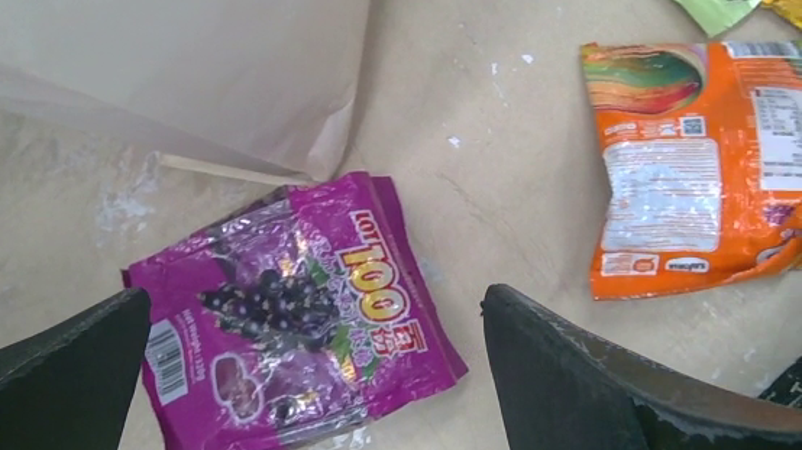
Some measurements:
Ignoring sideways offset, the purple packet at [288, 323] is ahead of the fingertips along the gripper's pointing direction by 8 cm.
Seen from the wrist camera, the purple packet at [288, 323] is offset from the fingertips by 2 cm left.
